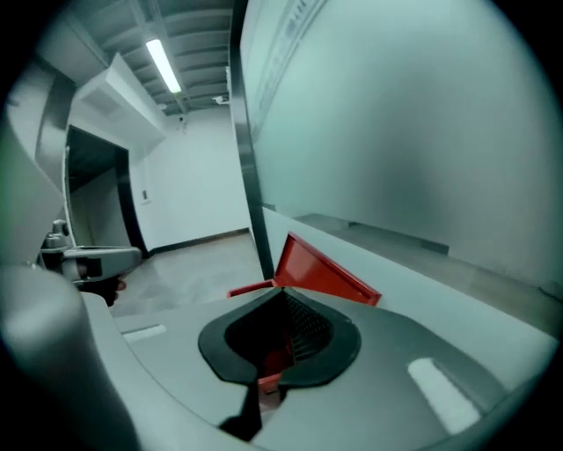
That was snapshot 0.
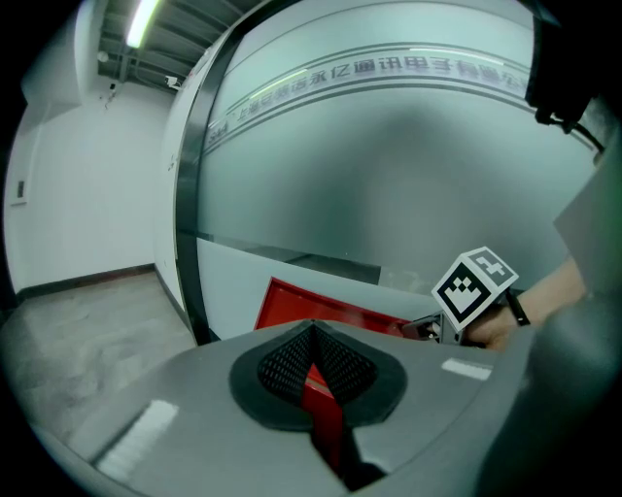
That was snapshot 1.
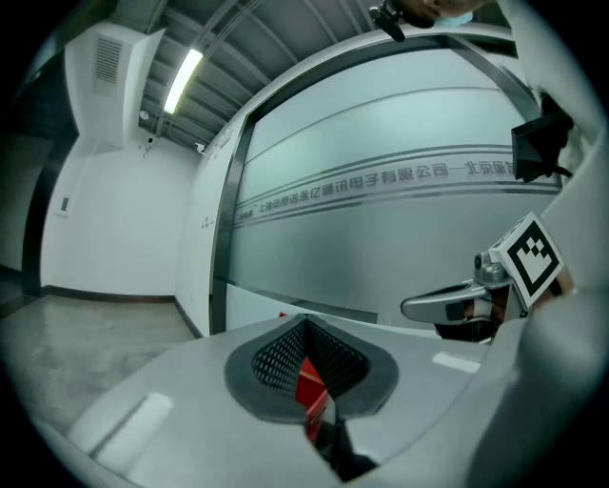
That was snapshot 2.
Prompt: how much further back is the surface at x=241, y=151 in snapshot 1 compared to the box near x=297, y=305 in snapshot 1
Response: approximately 0.06 m

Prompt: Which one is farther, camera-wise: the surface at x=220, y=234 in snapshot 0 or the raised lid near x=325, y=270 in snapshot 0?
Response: the surface at x=220, y=234 in snapshot 0

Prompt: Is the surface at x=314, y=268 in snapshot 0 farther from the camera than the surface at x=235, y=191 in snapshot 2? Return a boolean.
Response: false

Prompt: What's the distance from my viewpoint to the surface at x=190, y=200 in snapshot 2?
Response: approximately 1.80 m

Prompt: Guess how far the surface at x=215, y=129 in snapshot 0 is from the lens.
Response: approximately 2.02 m

